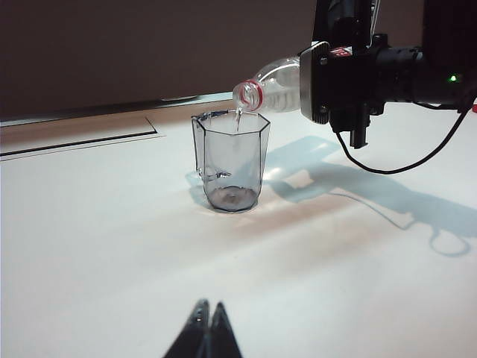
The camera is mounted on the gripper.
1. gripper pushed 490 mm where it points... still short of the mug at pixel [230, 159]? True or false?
false
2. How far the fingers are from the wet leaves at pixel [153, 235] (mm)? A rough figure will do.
not in frame
